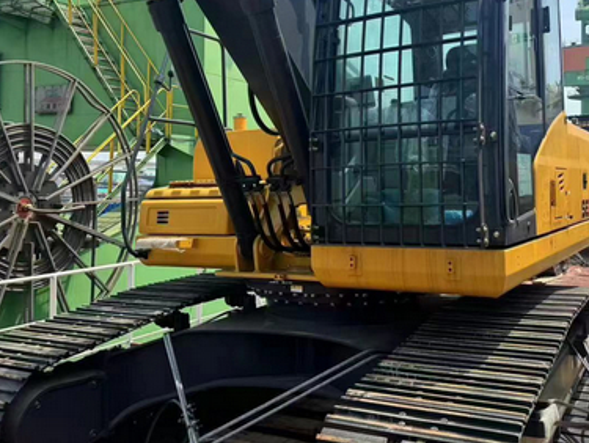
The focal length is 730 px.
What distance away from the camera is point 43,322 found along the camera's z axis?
5199mm

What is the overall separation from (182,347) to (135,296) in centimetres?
85

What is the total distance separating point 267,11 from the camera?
409 cm

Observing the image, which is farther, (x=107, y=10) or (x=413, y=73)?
(x=107, y=10)

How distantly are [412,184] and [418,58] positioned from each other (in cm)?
72

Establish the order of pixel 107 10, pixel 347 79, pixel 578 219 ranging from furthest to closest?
pixel 107 10 → pixel 578 219 → pixel 347 79

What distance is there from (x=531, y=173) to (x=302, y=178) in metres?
1.41

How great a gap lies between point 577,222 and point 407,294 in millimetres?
1575

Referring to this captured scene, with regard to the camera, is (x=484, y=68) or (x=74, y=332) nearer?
(x=484, y=68)

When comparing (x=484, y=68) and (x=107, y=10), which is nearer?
(x=484, y=68)

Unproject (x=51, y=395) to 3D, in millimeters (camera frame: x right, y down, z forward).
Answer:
(-1439, 1021, 4361)

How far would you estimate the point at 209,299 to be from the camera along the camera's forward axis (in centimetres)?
537

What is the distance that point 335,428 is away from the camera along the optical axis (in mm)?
3374

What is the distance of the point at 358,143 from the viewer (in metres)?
4.18

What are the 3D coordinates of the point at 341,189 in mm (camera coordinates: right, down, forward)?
(277, -191, 4260)

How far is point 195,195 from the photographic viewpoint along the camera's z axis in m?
5.61

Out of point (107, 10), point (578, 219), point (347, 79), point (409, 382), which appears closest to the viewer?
point (409, 382)

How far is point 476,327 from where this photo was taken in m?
4.34

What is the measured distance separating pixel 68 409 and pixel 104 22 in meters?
12.3

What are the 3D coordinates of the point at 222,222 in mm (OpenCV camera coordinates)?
(-528, 3, 5312)

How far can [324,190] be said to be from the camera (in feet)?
14.1

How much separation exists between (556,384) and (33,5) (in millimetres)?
13743

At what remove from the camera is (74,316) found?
5.20m
